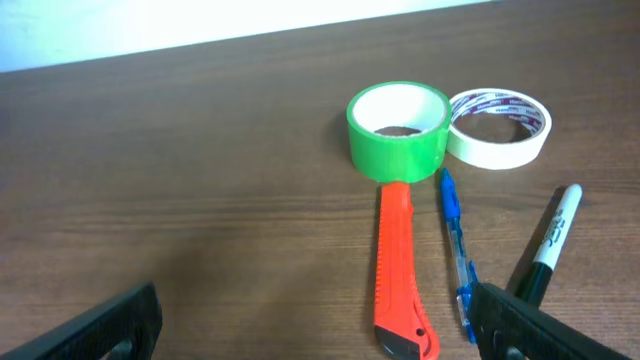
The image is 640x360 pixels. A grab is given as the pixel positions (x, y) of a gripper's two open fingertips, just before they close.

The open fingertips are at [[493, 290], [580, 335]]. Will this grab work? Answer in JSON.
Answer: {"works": false, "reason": "slips"}

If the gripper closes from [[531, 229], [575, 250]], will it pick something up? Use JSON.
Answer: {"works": true}

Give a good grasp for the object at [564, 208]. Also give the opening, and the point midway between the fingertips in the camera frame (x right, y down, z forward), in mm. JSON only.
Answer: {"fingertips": [[527, 228], [580, 251]], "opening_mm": 34, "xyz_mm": [169, 43, 230]}

